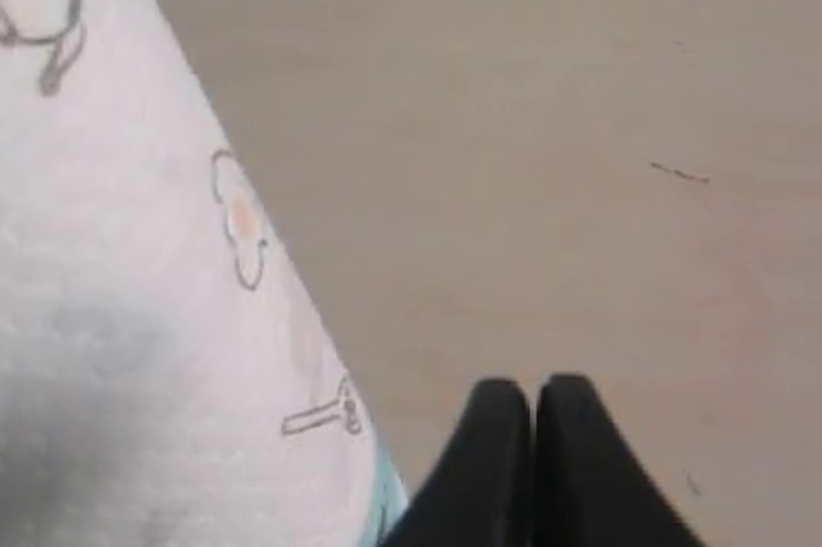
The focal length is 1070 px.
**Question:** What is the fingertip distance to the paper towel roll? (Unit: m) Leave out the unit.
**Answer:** 0.077

